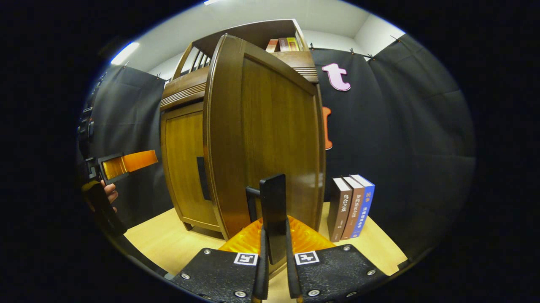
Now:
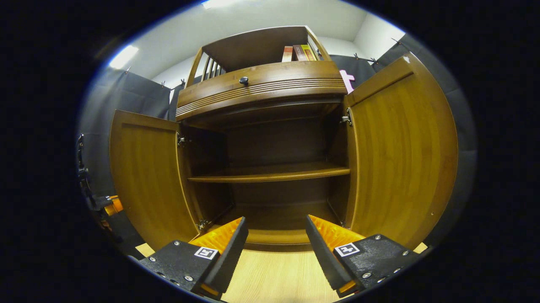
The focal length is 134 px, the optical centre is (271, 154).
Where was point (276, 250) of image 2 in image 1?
hidden
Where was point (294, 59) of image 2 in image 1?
[277, 50]
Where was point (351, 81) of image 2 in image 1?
[342, 74]
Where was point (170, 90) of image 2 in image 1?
[165, 81]
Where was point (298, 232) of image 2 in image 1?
hidden
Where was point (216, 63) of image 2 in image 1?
[206, 56]
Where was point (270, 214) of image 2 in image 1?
hidden
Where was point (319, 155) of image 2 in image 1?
hidden
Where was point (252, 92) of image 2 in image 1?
hidden
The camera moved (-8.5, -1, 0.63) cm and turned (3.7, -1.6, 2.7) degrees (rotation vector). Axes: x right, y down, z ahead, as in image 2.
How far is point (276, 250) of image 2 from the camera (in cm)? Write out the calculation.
Match in image 1: hidden, so can't triangulate
Depth ≈ 44.9 cm
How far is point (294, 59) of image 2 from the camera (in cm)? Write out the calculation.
Match in image 1: (277, 50)
Lens distortion: too large to triangulate
Depth ≈ 48.5 cm
